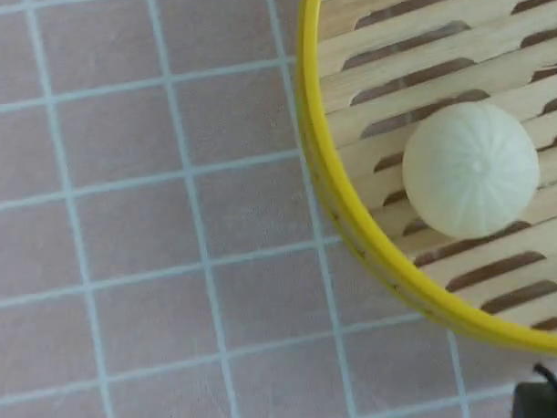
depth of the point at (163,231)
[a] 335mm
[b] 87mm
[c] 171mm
[a]
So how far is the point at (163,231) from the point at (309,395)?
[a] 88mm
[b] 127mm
[a]
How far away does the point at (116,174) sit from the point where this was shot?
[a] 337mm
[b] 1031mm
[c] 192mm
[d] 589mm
[a]
